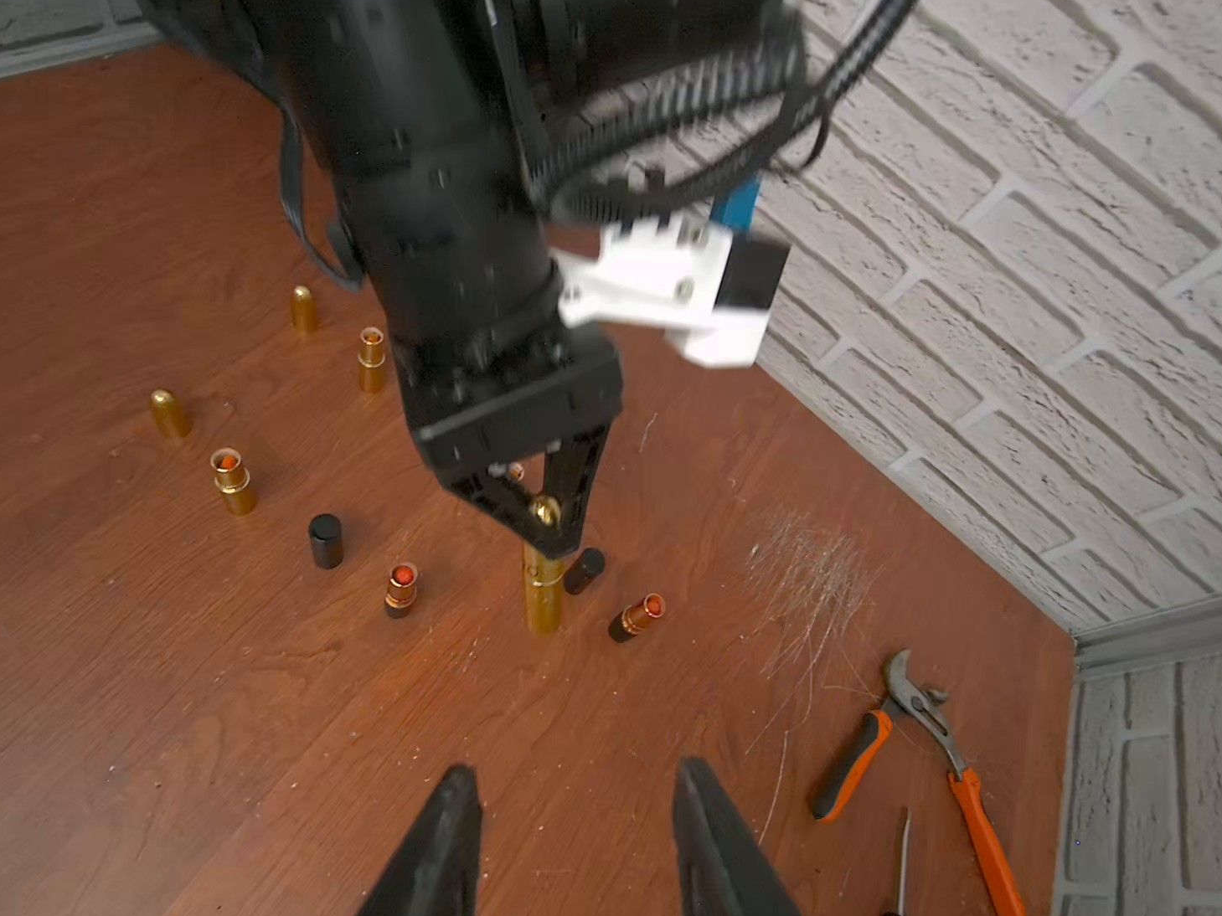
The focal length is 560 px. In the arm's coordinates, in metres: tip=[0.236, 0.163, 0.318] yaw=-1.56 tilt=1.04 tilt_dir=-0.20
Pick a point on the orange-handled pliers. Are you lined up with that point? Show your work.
Orange-handled pliers: at (856, 766)
Where the gripper would land if it went straight down: (420, 825)
Error right in the image ~ 0.323 m
Error up in the image ~ 0.041 m
Image right, in the arm's axes = (cos(yaw), sin(yaw)) = (cos(-1.56), sin(-1.56)) = (0.011, -1.000)
Image up, in the arm's axes = (-sin(yaw), cos(yaw)) = (1.000, 0.011)
Move = error right * image right + error up * image up = 0.323 * (0.011, -1.000) + 0.041 * (1.000, 0.011) = (0.045, -0.323) m
Goal = tip + move = (0.236, 0.163) + (0.045, -0.323) = (0.281, -0.160) m
Distance to move = sqrt(0.045**2 + (-0.323)**2) = 0.326 m
Lined up (within 0.02 m)? 0.326 >= 0.02, so no
